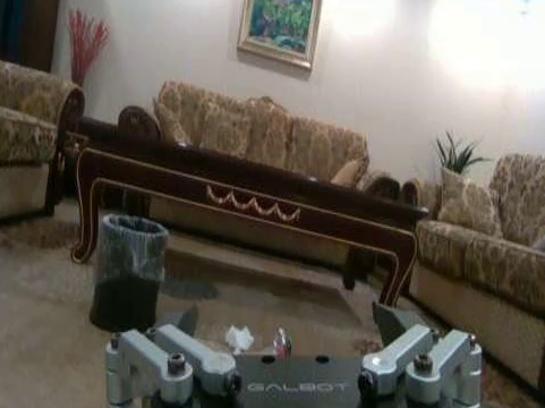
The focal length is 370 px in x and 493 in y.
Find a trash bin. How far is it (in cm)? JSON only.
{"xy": [132, 248], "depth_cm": 117.9}
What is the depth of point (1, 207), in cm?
182.9
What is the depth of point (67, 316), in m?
1.215
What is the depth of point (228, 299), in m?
1.751
